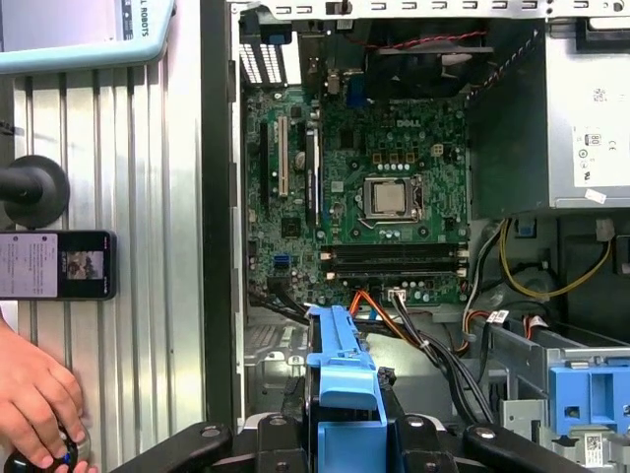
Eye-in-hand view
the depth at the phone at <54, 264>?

43.6 cm.

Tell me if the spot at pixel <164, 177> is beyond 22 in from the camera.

No.

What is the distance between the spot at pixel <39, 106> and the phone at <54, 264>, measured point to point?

18.6 cm.

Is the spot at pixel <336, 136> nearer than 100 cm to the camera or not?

Yes.

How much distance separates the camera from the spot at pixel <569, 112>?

29.2 cm.

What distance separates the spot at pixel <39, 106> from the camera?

45.1 cm.

